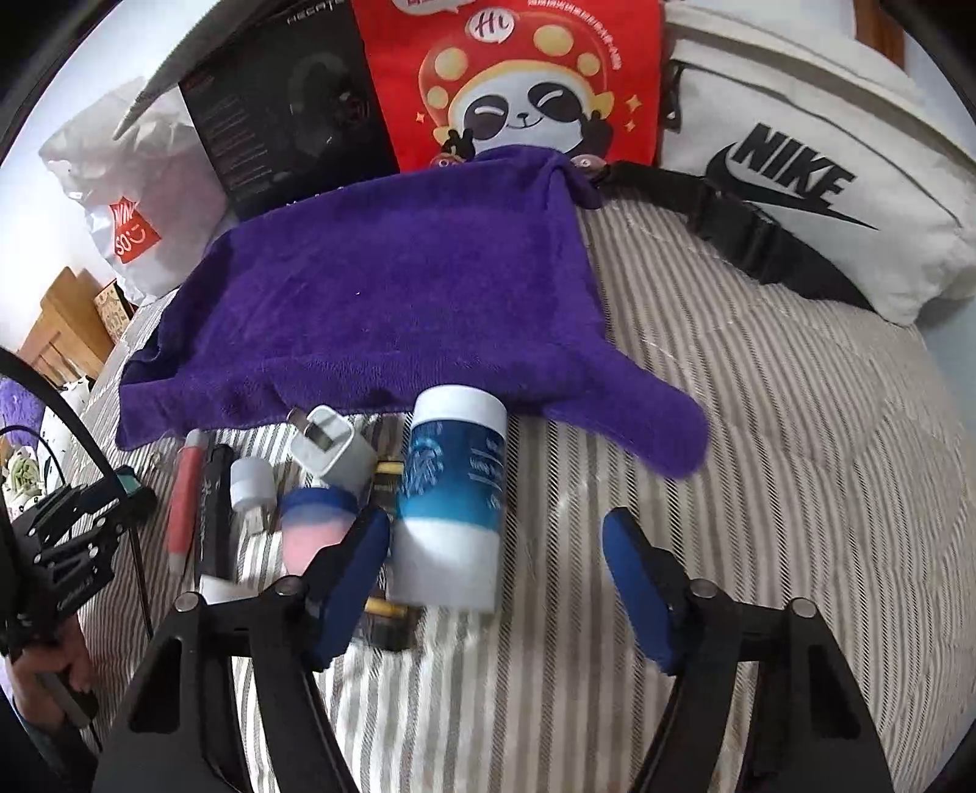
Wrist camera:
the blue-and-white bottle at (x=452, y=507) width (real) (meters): 0.036
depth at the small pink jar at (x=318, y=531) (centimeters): 12.6
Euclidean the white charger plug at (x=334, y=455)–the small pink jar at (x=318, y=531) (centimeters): 3.0
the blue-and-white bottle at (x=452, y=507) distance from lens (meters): 0.110
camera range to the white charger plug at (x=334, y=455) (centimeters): 13.3
